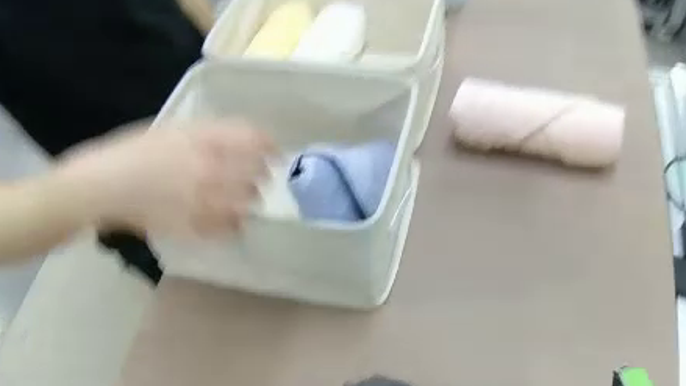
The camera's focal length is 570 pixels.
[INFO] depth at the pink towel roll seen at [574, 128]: 667 mm
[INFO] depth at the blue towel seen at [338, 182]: 510 mm
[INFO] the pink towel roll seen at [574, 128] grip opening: 84 mm
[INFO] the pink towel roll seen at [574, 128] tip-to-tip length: 219 mm
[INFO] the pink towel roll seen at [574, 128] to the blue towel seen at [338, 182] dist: 326 mm
